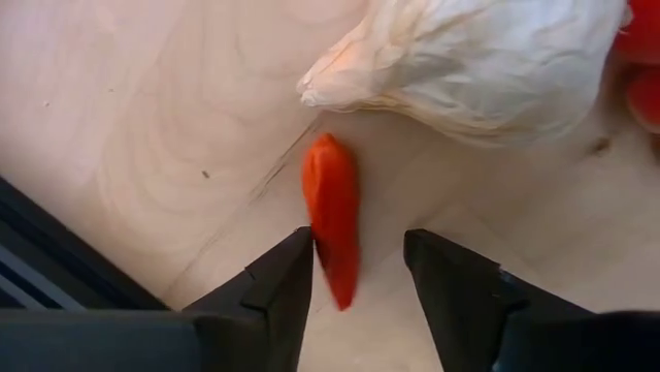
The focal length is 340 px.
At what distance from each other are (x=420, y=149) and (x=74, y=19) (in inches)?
4.31

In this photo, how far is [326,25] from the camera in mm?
87

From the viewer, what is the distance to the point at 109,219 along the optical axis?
0.410 feet

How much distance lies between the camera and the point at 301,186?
4.16 inches

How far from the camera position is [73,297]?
4.74 inches

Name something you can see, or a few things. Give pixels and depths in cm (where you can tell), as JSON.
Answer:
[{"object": "red pepper", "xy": [334, 215], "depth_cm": 10.1}, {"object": "white garlic", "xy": [469, 62]}]

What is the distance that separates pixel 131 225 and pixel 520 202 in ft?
0.434

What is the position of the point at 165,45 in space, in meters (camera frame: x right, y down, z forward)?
(-0.049, -0.042, 0.097)

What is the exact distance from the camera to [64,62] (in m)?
0.105

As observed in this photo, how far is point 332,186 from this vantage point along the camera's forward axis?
9.7 cm

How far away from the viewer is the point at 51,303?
0.121 metres

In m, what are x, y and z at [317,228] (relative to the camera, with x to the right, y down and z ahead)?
(-0.005, 0.012, 0.103)

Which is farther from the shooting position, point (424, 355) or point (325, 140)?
point (424, 355)

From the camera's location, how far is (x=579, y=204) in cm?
9.2

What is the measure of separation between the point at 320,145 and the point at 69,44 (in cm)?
8.5

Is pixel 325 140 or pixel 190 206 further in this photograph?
pixel 190 206

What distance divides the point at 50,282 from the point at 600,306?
0.606ft
